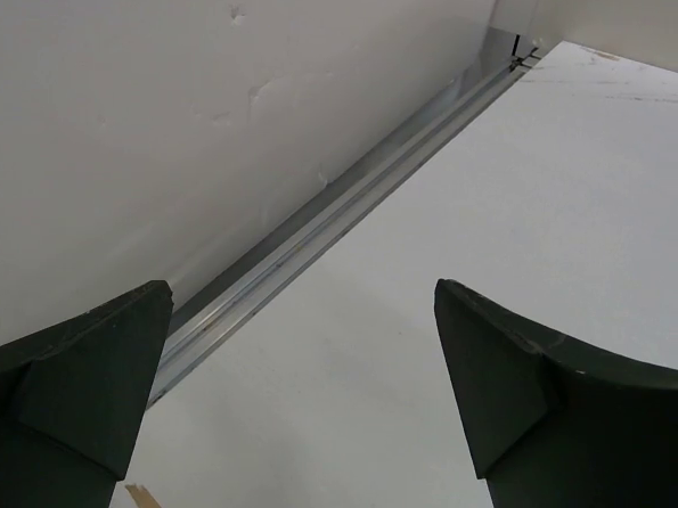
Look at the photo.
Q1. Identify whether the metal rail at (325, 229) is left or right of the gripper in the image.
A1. Right, judging by the image.

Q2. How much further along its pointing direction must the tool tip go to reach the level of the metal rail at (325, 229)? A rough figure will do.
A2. 17 centimeters from the fingertips.

